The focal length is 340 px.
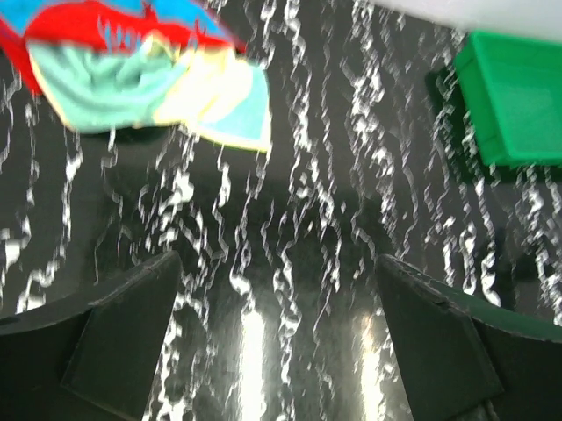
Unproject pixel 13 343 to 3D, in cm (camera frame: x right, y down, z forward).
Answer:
(-4.5, 2.2, 5.7)

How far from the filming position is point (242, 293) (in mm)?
415

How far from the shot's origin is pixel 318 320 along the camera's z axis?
433mm

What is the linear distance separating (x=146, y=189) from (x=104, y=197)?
0.156ft

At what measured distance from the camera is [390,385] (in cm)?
43.8

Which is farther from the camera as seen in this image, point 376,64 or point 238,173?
point 376,64

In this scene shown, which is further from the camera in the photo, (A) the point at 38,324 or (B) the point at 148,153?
(B) the point at 148,153

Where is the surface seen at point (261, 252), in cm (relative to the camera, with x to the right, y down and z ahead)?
(-2.7, 4.9, 43.5)

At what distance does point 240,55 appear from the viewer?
0.505m

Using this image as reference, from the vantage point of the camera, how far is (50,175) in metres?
0.386

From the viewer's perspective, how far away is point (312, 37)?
1.822 ft

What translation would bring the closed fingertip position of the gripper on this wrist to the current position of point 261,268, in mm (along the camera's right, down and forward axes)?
(-24, 50, 280)

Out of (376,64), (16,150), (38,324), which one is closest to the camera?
(38,324)

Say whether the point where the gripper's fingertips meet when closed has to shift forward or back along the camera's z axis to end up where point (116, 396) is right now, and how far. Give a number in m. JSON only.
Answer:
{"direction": "back", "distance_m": 0.056}

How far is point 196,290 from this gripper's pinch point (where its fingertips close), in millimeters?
279

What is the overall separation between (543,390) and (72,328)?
92mm

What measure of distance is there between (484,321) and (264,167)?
0.409 meters

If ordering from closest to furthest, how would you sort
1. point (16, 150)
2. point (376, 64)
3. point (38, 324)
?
point (38, 324)
point (16, 150)
point (376, 64)

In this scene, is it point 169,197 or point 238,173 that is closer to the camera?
point 169,197

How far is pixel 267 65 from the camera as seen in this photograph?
514mm

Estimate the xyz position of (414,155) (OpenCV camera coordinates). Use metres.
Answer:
(0.213, -0.094, 0.551)

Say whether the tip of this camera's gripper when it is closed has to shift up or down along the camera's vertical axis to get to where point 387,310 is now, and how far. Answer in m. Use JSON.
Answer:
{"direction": "down", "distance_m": 0.019}

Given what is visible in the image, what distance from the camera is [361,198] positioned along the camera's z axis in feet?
1.640

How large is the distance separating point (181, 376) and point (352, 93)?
469mm

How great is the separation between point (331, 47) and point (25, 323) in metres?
0.591

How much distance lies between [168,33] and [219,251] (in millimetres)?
298

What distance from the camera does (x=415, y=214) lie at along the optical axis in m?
0.522
